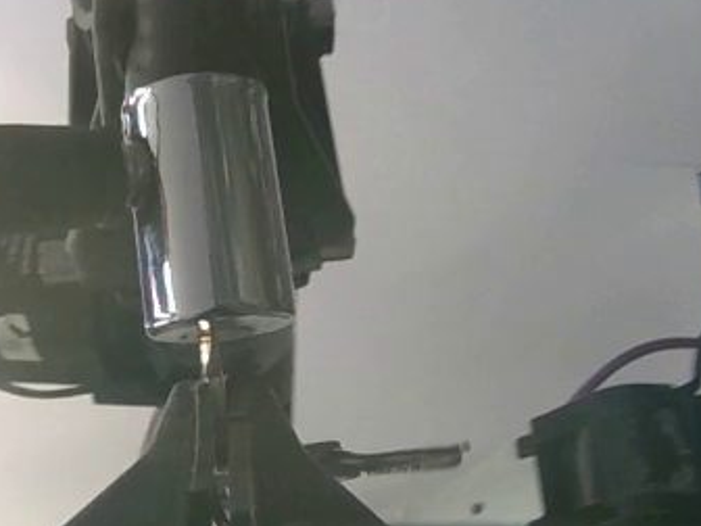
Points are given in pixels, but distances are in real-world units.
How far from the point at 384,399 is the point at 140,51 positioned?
67.9 centimetres

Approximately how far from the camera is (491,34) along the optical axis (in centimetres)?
67.9

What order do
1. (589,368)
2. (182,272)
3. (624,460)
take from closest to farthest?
(182,272)
(624,460)
(589,368)

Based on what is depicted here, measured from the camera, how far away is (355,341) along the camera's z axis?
787 millimetres

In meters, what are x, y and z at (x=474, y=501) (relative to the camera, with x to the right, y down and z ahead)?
(0.109, 0.216, 0.833)

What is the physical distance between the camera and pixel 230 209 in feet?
0.472

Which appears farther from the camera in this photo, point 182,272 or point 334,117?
point 334,117

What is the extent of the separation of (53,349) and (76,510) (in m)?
0.654

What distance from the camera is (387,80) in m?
0.700

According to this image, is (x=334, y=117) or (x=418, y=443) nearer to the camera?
(x=334, y=117)

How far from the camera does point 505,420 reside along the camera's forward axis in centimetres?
80.1

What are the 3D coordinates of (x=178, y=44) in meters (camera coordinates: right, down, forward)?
(-0.028, -0.035, 0.145)

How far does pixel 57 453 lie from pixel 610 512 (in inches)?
24.76

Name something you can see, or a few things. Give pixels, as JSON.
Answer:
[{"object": "key", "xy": [205, 351]}]

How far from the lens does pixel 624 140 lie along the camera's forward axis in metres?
0.701

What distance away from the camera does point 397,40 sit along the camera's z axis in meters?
0.688

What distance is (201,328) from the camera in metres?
0.142

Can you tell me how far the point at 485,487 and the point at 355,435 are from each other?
0.124 m
